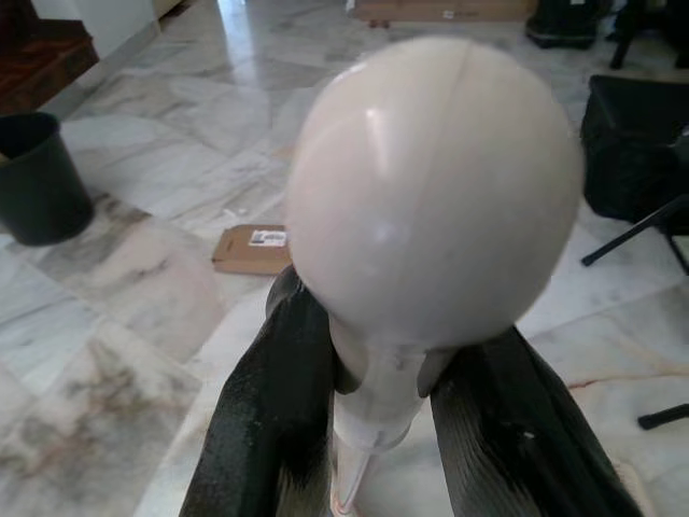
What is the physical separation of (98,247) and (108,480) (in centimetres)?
65.9

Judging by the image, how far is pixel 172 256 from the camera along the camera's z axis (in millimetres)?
1174

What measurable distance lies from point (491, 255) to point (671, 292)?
121.3 centimetres

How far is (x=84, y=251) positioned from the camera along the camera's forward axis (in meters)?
1.209

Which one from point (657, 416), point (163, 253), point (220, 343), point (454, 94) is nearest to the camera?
point (454, 94)

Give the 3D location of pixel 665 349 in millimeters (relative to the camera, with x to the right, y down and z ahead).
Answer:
(664, 192, 916)

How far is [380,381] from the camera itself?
71 mm

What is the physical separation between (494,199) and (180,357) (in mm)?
1002

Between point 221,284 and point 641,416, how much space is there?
0.939 m

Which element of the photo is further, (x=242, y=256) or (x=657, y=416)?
(x=242, y=256)

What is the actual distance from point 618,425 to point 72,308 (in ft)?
3.991

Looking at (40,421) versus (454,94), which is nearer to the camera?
(454,94)

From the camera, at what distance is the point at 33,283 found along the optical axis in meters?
1.131

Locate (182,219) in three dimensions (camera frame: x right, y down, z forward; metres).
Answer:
(-0.485, -0.113, 1.283)

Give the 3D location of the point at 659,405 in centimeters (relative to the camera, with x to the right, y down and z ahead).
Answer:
(59.8, 28.4, 84.2)

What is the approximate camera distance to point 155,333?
1000 mm

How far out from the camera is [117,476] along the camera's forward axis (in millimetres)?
797

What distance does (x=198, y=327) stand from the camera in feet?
3.294

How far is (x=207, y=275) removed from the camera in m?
1.122

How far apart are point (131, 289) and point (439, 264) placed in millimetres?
1181

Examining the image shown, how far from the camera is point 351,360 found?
68mm

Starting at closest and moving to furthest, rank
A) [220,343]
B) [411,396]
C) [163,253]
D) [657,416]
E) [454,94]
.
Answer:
[454,94]
[411,396]
[657,416]
[220,343]
[163,253]

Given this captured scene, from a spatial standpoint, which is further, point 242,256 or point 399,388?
point 242,256
